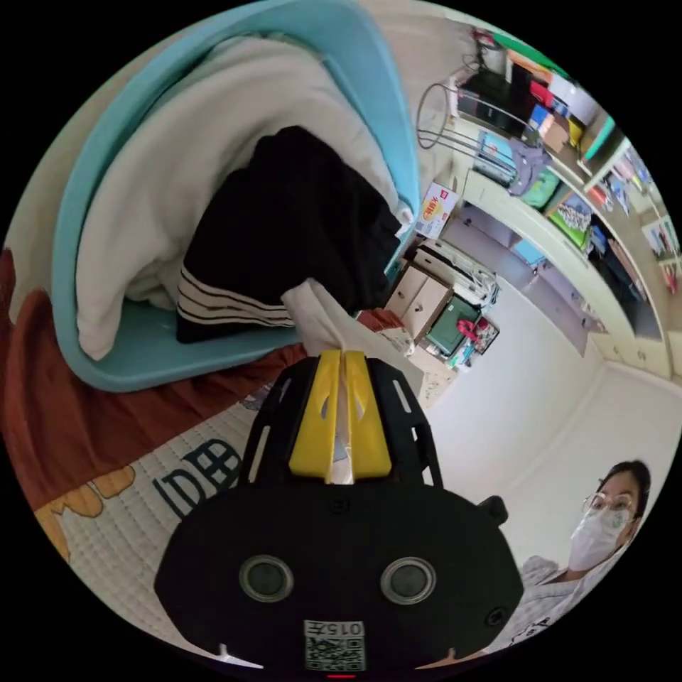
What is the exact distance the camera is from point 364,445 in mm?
69

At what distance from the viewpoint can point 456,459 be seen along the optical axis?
6.236 ft

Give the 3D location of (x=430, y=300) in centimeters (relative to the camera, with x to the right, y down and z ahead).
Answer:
(68.5, -38.6, 149.1)

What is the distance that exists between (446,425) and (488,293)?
1.418m

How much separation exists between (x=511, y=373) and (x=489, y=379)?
24.9 centimetres

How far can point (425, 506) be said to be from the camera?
0.044 metres

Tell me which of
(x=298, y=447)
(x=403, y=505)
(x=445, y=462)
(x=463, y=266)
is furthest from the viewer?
(x=445, y=462)

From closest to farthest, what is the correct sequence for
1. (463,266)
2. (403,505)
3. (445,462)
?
1. (403,505)
2. (463,266)
3. (445,462)

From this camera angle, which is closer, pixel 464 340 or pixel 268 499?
pixel 268 499

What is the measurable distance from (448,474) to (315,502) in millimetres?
2760

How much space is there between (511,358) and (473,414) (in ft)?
2.301

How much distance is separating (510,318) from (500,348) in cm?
30.0

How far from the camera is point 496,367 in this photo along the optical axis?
160.1cm

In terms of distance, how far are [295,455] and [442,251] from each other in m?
1.813

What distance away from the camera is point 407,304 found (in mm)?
1576

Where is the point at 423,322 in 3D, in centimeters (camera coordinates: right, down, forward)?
(63.6, -20.9, 152.8)

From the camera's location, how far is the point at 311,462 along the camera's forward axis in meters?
0.063

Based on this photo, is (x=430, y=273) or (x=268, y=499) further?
(x=430, y=273)

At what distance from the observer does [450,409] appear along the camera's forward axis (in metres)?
1.880

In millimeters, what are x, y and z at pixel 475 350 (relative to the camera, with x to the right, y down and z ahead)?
(1200, 24, 1597)

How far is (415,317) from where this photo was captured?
155.4 cm

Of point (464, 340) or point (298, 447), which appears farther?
point (464, 340)

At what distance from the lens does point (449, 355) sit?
164.8 cm
